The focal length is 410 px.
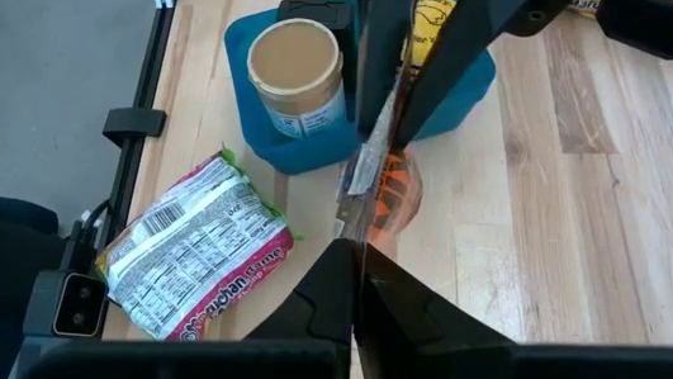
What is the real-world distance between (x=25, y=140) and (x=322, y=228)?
5.145 ft

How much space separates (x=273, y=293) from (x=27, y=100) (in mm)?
1669

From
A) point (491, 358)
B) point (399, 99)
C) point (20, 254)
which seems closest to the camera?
point (491, 358)

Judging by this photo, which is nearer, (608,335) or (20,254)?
(608,335)

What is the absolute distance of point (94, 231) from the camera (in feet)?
1.063

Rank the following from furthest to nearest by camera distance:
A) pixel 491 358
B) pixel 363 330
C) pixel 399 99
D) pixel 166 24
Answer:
pixel 166 24 → pixel 399 99 → pixel 363 330 → pixel 491 358

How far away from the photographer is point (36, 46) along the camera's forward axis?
158.0cm

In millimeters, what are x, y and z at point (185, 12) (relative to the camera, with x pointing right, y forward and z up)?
(-162, 430, 190)

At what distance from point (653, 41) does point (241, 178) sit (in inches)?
10.19

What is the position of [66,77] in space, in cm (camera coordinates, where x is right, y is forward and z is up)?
(-103.0, 150.3, 42.5)

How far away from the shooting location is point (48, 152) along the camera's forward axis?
4.550ft

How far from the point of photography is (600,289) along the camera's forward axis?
0.298 m

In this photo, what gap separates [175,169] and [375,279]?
323 mm

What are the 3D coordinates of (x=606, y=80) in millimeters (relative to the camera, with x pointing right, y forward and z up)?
(227, 356, 92)

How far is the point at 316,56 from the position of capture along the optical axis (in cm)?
25.6

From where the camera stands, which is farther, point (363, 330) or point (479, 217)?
point (479, 217)

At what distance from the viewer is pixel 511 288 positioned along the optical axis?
304 mm

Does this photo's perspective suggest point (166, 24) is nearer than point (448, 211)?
No

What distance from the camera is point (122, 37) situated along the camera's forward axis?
5.067 feet

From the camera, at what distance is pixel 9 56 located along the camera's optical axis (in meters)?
1.574

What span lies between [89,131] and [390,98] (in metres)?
1.585

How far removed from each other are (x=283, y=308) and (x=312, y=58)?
213mm

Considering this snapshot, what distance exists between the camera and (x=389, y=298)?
73mm
